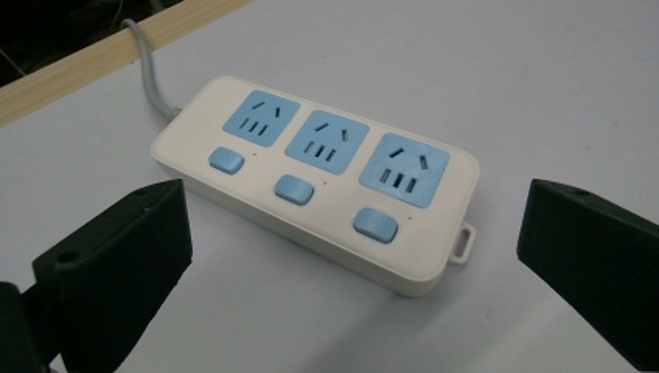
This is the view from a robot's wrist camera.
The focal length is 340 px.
farther of the spot at [283, 16] and the spot at [499, 249]	spot at [283, 16]
farther of the spot at [345, 316] and the spot at [400, 274]	spot at [345, 316]
farther of the spot at [58, 45] and the white power strip at [319, 182]	spot at [58, 45]
